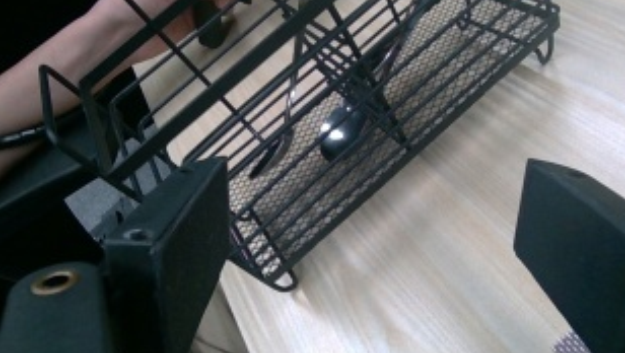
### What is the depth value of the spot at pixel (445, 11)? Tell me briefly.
Roughly 30 centimeters.

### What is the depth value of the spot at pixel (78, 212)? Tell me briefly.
Roughly 162 centimeters.

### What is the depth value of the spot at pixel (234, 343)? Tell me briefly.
Roughly 37 centimeters.

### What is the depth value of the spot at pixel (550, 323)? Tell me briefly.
Roughly 18 centimeters.

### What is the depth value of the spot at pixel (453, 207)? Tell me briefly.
Roughly 23 centimeters.

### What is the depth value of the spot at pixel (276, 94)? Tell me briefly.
Roughly 34 centimeters.

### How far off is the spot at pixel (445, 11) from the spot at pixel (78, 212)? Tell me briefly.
Just about 163 centimeters.

